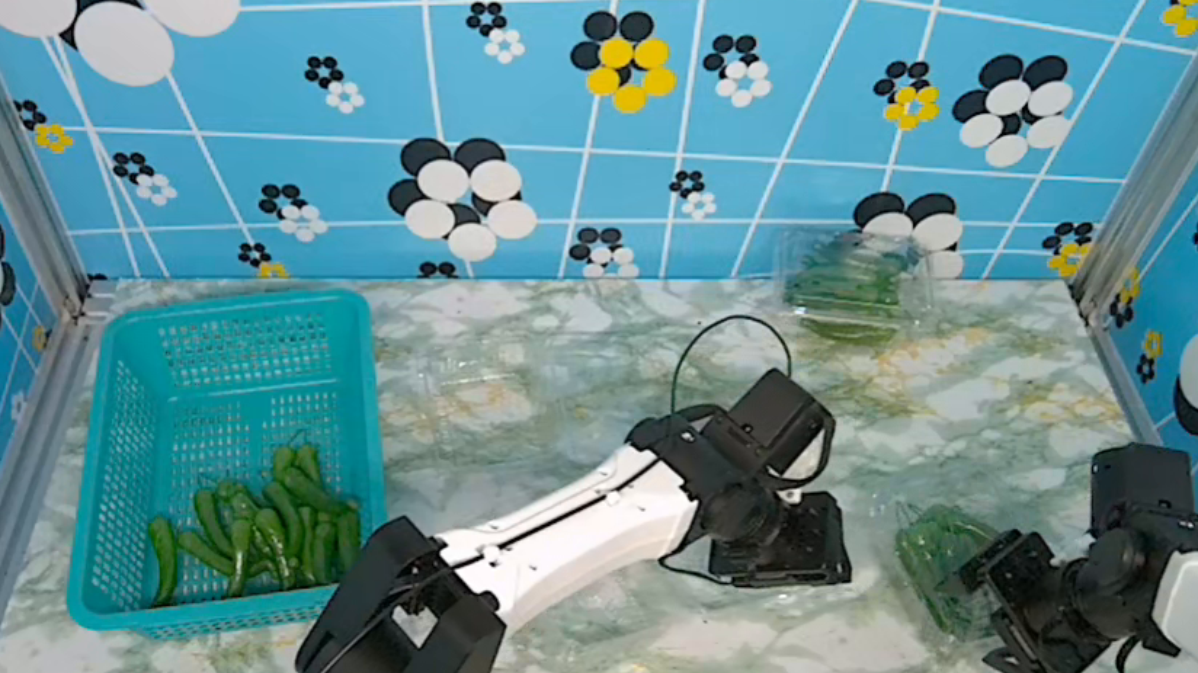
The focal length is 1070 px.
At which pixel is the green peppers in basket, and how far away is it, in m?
(234, 531), 0.968 m
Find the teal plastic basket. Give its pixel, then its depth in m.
(224, 425), 1.112 m
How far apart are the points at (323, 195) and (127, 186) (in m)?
0.21
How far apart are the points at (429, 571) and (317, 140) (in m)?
0.62
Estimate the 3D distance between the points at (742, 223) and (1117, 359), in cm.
46.0
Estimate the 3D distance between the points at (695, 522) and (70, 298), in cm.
86.4
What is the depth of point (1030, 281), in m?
1.25
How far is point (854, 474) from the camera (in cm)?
106.3
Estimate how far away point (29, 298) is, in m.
1.20
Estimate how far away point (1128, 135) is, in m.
1.11
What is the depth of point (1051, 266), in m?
1.25
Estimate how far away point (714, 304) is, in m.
1.22
